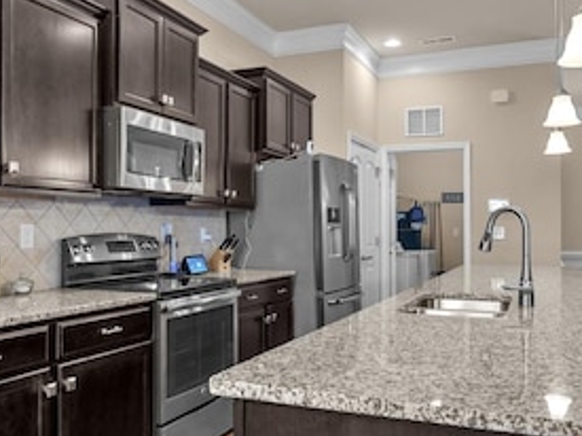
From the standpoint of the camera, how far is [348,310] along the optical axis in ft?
15.6

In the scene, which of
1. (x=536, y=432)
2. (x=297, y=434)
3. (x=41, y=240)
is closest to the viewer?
(x=536, y=432)

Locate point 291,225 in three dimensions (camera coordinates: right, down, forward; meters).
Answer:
(0.01, 0.06, 4.40)

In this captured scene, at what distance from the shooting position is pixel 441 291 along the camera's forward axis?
8.69 ft

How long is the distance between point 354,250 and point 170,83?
84.6 inches

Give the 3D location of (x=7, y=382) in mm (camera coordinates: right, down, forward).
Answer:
(-968, 566, 2120)

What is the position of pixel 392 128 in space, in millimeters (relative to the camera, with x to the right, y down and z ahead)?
(1063, -918, 6394)

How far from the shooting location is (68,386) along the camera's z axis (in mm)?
2362

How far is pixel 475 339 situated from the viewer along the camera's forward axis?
1489 millimetres

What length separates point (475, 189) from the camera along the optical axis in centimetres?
604

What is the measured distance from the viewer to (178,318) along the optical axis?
2989 millimetres

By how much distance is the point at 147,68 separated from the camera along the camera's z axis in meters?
3.23

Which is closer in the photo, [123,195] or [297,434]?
[297,434]

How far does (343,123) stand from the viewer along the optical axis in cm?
544

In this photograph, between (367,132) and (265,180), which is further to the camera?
(367,132)

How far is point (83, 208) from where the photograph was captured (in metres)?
3.34

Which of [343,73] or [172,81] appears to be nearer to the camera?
[172,81]

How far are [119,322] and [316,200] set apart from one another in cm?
196

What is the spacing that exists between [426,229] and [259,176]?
182 inches

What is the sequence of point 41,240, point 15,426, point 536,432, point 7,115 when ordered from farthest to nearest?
point 41,240 → point 7,115 → point 15,426 → point 536,432

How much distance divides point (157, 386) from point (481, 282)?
5.37 ft

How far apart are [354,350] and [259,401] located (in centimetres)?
34

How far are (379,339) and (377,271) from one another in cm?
472
